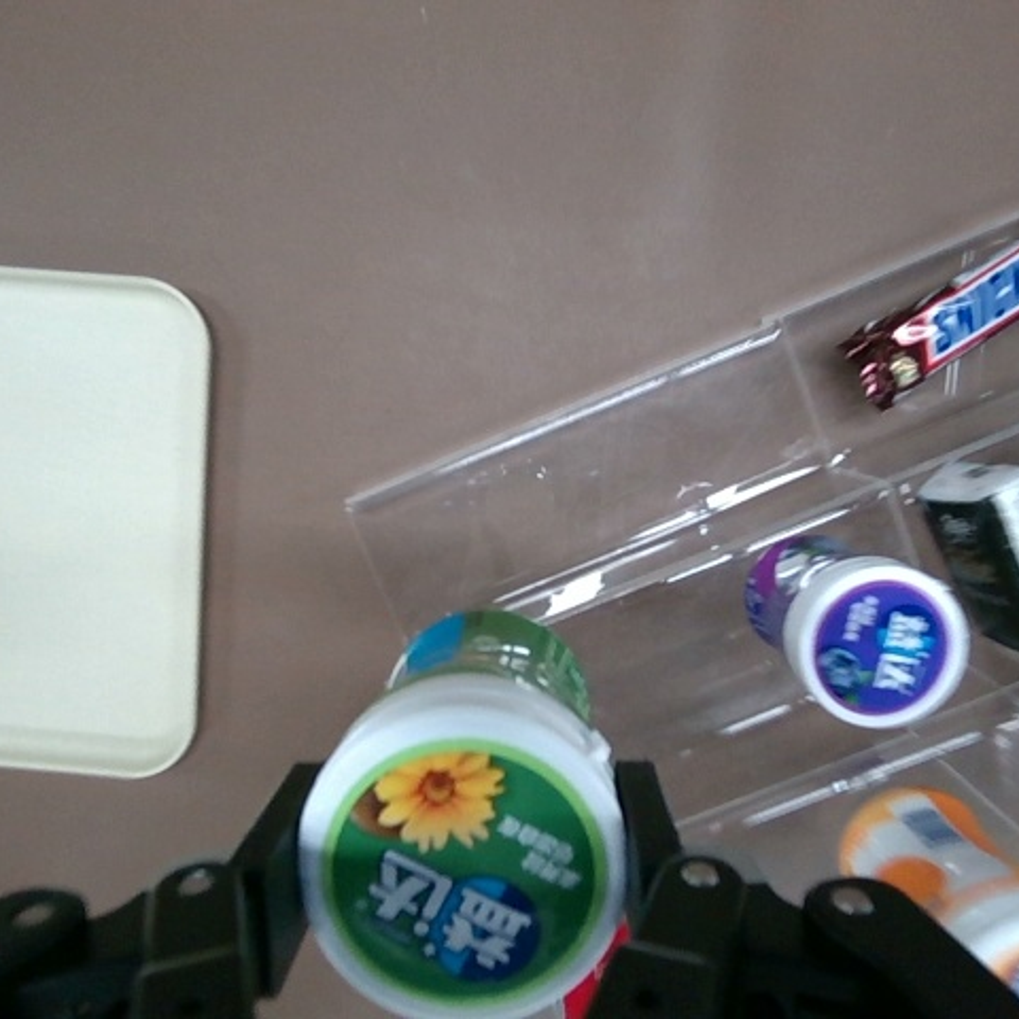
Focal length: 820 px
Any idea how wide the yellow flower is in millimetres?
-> 19 mm
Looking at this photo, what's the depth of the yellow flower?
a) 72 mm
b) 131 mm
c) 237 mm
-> b) 131 mm
